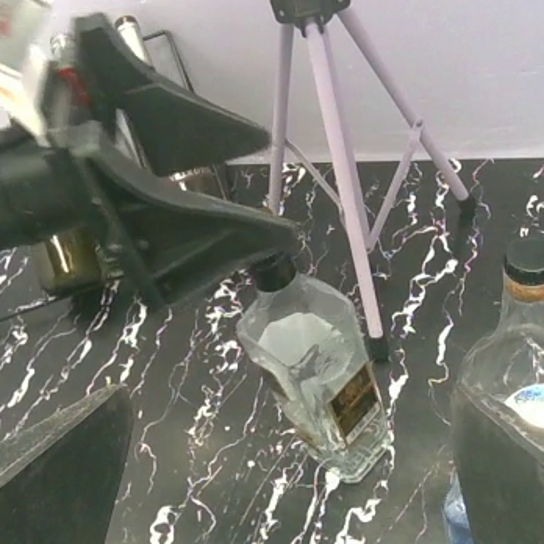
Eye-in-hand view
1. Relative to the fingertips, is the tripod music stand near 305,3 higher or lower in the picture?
Higher.
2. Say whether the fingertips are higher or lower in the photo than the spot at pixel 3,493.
Higher.
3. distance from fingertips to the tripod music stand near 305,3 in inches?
16.0in.
